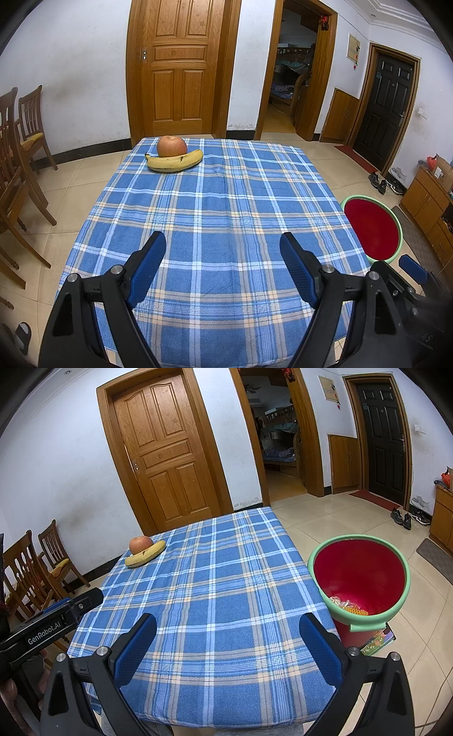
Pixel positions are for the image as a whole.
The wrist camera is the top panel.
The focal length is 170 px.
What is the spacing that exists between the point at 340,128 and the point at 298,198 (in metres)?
2.709

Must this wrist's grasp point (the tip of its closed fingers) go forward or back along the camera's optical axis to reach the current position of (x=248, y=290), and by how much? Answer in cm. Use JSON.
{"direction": "forward", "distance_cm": 7.3}

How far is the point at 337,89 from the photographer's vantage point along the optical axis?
1767 mm

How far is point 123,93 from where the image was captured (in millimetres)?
1184

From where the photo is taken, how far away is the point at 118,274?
6.4 centimetres

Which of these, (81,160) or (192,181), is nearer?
(192,181)

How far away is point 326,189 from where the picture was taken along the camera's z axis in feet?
1.298

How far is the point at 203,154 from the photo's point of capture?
43.4 cm

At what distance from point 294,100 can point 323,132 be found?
116.0cm

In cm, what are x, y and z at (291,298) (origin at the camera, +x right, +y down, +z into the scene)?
(9.3, 15.6, 19.5)

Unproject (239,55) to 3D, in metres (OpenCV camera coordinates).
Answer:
(0.141, -1.229, 1.290)

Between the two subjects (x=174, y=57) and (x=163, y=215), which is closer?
(x=163, y=215)

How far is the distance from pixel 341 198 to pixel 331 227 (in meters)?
1.296

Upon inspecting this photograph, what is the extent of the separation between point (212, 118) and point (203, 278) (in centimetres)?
186.7

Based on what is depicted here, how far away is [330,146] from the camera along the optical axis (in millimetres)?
2222

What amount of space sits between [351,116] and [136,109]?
9.954 feet

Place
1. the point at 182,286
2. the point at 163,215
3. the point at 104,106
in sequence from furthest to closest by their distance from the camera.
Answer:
the point at 104,106 → the point at 163,215 → the point at 182,286

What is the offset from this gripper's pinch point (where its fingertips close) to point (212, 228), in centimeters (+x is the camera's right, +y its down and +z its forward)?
(-1.9, 3.3, 15.2)

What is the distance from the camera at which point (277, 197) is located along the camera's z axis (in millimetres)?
359

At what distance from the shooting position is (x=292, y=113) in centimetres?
307.2

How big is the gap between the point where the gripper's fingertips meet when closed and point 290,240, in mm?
51

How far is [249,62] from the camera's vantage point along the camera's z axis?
1353mm

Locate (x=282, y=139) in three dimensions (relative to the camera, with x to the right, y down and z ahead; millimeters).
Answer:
(750, -620, 2114)

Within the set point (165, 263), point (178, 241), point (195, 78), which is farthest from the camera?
point (195, 78)

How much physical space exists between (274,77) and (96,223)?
5.047 meters

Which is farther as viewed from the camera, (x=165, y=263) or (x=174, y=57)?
(x=174, y=57)

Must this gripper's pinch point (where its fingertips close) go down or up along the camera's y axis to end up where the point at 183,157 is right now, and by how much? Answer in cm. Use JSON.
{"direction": "up", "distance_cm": 10.2}
